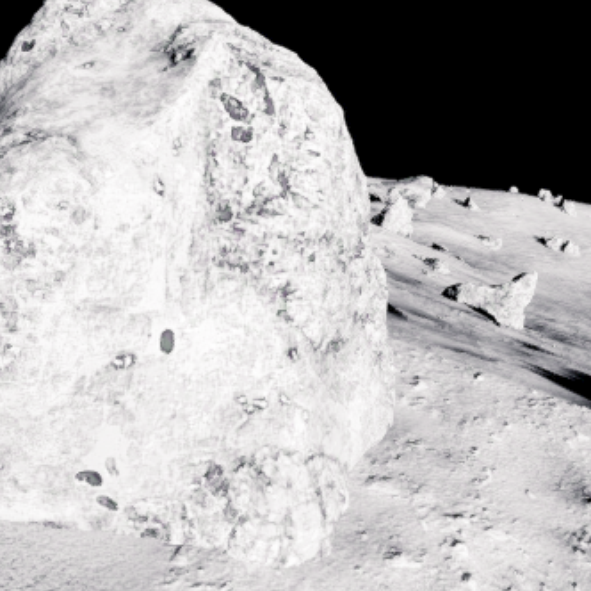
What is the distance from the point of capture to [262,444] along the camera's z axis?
2.46 m

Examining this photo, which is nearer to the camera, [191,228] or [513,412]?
[191,228]

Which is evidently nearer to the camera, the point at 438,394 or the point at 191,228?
the point at 191,228

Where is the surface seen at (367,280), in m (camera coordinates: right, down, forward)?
(0.40, -0.10, 3.18)

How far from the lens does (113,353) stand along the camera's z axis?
209 centimetres

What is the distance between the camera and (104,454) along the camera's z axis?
222cm

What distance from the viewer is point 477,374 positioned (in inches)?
168

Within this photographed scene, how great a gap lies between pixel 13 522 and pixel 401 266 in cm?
3609

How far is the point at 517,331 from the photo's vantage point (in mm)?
9288

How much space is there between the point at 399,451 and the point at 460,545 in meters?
0.62

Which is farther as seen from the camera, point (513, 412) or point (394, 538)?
point (513, 412)

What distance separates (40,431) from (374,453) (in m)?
1.76

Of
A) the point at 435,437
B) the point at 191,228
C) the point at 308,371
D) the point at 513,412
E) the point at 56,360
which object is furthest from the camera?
the point at 513,412

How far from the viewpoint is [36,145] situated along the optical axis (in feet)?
6.35

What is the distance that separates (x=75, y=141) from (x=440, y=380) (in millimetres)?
2978

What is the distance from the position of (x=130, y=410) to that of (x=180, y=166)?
37.2 inches

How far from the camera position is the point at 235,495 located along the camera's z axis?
239 centimetres

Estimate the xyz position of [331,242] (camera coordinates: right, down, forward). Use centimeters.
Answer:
(17, -26, 272)

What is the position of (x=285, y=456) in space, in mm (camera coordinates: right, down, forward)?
(-41, 657, 2463)

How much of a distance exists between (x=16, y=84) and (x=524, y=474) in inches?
134

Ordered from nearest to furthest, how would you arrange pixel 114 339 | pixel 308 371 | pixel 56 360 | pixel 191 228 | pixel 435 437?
pixel 56 360
pixel 114 339
pixel 191 228
pixel 308 371
pixel 435 437

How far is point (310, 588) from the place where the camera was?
7.67 ft

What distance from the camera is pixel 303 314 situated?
8.37 feet
